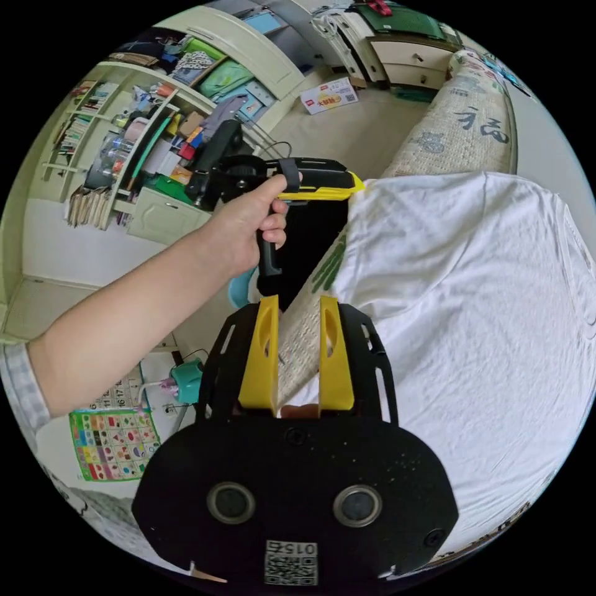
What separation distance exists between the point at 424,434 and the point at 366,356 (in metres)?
0.136

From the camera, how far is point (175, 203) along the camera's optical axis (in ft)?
3.648

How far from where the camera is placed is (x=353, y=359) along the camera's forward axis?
74 millimetres

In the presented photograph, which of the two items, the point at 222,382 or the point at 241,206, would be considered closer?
the point at 222,382

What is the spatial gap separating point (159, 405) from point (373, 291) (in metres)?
1.862

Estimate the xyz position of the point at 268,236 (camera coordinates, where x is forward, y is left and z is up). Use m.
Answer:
(0.186, 0.031, 0.073)

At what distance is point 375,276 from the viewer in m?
0.160

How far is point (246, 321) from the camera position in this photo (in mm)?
94

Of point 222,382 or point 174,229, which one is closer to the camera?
point 222,382

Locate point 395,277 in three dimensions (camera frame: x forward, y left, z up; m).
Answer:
(0.147, -0.092, 0.023)

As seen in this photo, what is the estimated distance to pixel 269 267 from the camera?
0.661 feet

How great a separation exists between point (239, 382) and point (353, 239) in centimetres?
17.5

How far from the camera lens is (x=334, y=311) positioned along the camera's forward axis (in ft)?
0.327

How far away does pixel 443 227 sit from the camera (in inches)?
4.83

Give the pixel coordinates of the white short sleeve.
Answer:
[472, 310]

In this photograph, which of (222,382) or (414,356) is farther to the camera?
(414,356)

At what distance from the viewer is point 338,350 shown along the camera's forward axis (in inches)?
3.08

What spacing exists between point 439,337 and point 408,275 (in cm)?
6.2
